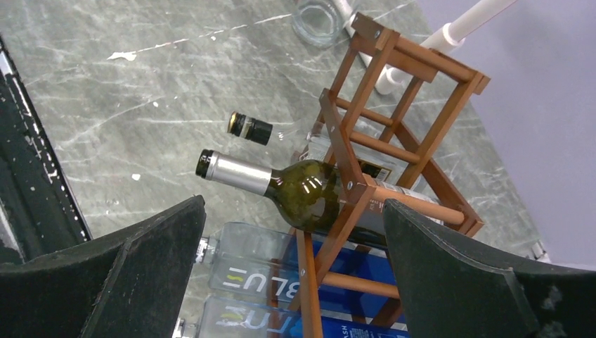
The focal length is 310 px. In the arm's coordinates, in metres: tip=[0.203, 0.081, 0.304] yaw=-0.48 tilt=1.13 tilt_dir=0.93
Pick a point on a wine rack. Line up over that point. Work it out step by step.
Wine rack: pixel (377, 41)
Going straight down, the gripper lands at: (240, 225)
Error right in the image ~ 0.105 m
Error up in the image ~ 0.168 m
Image right, in the arm's axes = (cos(yaw), sin(yaw)) = (cos(-0.48), sin(-0.48)) = (0.887, -0.462)
Image up, in the arm's axes = (-sin(yaw), cos(yaw)) = (0.462, 0.887)
Move = error right * image right + error up * image up = 0.105 * (0.887, -0.462) + 0.168 * (0.462, 0.887) = (0.171, 0.101) m
Goal = tip + move = (0.203, 0.081) + (0.171, 0.101) = (0.374, 0.182) m
Distance to move = sqrt(0.171**2 + 0.101**2) = 0.199 m
Already lined up (within 0.02 m)? 0.199 >= 0.02, so no
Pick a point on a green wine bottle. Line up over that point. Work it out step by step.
Green wine bottle: pixel (301, 186)
Going straight down, the gripper lands at: (240, 225)
Error right in the image ~ 0.048 m
Error up in the image ~ 0.034 m
Image right, in the arm's axes = (cos(yaw), sin(yaw)) = (cos(-0.48), sin(-0.48)) = (0.887, -0.462)
Image up, in the arm's axes = (-sin(yaw), cos(yaw)) = (0.462, 0.887)
Move = error right * image right + error up * image up = 0.048 * (0.887, -0.462) + 0.034 * (0.462, 0.887) = (0.058, 0.008) m
Goal = tip + move = (0.203, 0.081) + (0.058, 0.008) = (0.261, 0.089) m
Distance to move = sqrt(0.058**2 + 0.008**2) = 0.059 m
Already lined up (within 0.02 m)? 0.059 >= 0.02, so no
